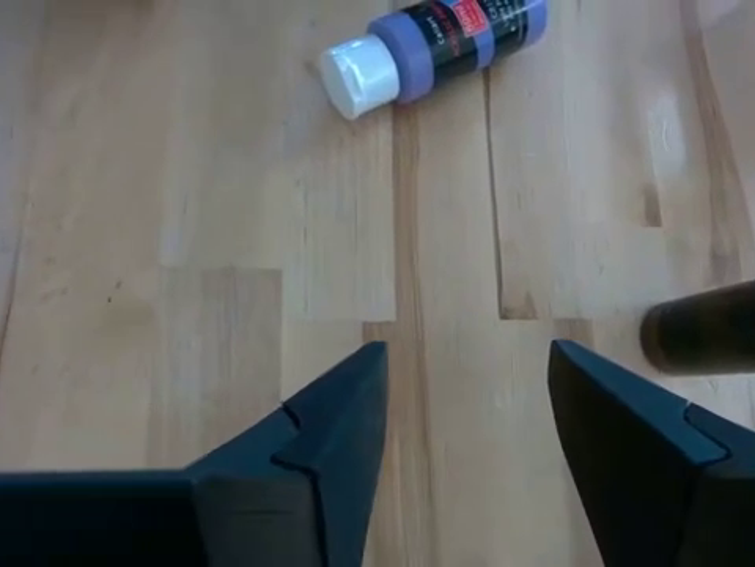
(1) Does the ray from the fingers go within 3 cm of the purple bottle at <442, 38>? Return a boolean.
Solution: False
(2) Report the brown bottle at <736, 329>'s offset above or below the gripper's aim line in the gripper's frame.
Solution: Down: 2.4 cm.
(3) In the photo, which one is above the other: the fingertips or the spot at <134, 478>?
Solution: The fingertips.
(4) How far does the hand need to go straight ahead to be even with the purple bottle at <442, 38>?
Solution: 12.3 cm.
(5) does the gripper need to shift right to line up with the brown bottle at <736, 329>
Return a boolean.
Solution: True
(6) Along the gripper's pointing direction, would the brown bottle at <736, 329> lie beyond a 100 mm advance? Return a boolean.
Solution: False
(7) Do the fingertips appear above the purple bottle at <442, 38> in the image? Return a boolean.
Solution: False.
